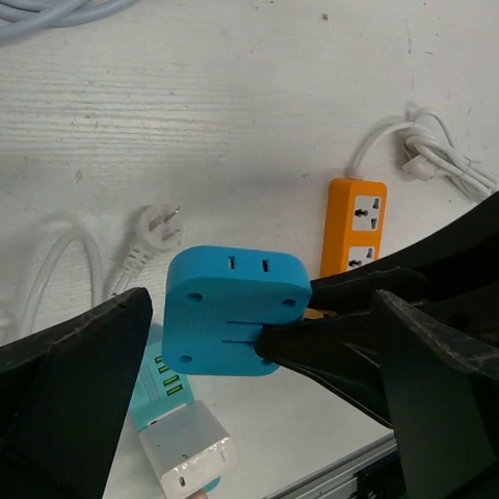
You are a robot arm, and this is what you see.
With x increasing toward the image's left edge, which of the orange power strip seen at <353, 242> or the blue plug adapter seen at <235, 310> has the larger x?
The blue plug adapter
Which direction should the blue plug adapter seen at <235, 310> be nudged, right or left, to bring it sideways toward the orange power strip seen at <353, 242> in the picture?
Right
